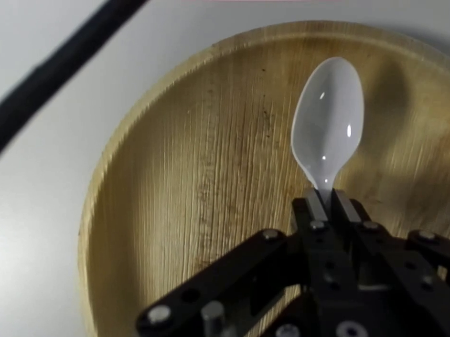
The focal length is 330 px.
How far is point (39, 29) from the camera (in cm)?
21.1
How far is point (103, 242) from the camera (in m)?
0.191
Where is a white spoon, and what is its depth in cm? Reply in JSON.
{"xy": [327, 117], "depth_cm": 16.8}
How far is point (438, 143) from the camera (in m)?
0.189
